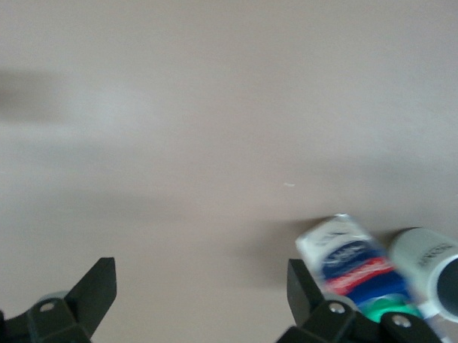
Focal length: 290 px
[request] Is the milk near [353, 264] left or right of the robot hand?
[reply] My answer: right.
[request] The cup near [428, 256]: nearer than 0.6 meters to the end effector's fingertips?
[reply] yes
[request] what's the forward distance to the milk near [353, 264] from the fingertips along the tool axis
Report lengths in m.
[reply] Looks like 0.132 meters.
